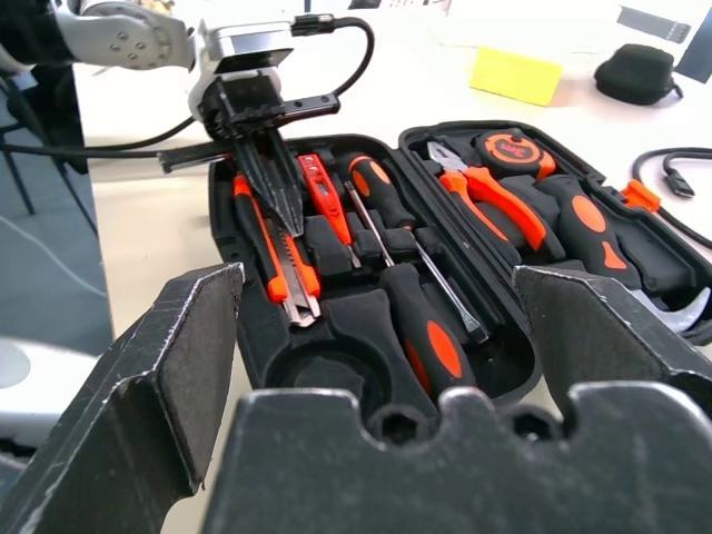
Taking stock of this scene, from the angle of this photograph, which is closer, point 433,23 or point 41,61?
point 41,61

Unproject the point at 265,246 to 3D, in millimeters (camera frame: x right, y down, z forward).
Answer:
(-51, -10, 259)

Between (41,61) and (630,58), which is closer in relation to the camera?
(41,61)

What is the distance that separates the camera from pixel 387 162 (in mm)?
344

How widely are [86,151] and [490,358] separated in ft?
1.10

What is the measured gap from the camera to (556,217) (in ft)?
1.00

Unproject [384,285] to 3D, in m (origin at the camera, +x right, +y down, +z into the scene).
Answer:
(0.018, 0.012, 0.249)

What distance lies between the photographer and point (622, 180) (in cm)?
41.1

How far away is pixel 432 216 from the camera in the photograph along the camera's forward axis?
0.29 meters

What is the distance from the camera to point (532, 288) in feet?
0.31

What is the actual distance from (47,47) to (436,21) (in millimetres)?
523

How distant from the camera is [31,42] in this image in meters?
0.31

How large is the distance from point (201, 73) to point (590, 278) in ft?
0.84

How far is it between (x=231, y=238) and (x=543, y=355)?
20.4 cm

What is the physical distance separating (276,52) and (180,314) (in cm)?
22.7

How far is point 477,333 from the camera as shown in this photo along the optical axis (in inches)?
9.32

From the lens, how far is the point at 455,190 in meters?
0.32

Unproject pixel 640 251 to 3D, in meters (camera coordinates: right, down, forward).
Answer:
(0.188, -0.007, 0.287)

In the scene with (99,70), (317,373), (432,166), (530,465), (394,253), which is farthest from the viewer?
(99,70)

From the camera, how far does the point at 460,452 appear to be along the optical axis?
4.3 cm

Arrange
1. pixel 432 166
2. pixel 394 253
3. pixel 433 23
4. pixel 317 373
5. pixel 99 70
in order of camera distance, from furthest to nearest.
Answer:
pixel 433 23 > pixel 99 70 > pixel 432 166 > pixel 394 253 > pixel 317 373

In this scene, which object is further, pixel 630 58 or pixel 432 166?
pixel 630 58
